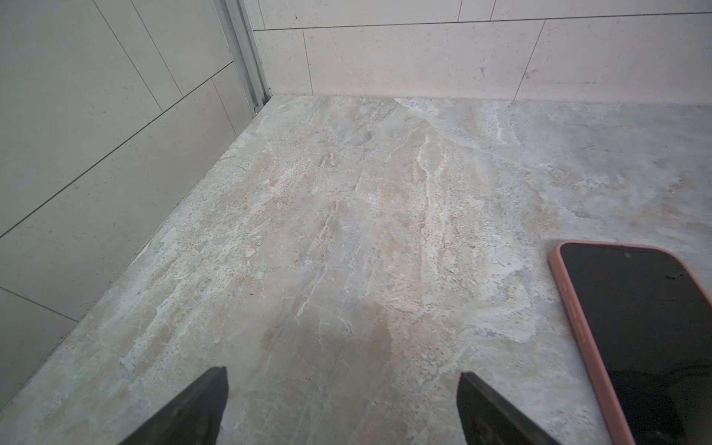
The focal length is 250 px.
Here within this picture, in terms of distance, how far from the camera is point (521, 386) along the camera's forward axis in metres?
0.138

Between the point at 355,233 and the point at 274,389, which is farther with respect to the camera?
the point at 355,233

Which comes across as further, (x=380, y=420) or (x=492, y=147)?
(x=492, y=147)

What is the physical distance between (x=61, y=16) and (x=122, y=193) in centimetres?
14.1

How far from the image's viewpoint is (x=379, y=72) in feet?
1.229

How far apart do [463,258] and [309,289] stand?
0.394 ft

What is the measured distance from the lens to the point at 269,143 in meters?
0.314

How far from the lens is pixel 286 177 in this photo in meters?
0.271

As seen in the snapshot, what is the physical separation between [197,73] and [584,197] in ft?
1.498

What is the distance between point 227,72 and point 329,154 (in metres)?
0.234

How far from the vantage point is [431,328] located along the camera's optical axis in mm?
162

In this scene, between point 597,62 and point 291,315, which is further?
point 597,62

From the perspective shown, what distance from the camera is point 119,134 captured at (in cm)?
25.8

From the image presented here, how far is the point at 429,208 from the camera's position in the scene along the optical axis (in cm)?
22.5

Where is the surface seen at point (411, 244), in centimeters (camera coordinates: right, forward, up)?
(5.5, 20.2, -0.6)

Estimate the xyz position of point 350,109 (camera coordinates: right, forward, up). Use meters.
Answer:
(0.010, 0.347, 0.166)

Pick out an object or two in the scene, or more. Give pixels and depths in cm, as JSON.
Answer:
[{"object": "pink case", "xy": [577, 327], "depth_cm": 14.7}]

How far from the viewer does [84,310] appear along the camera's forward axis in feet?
0.807
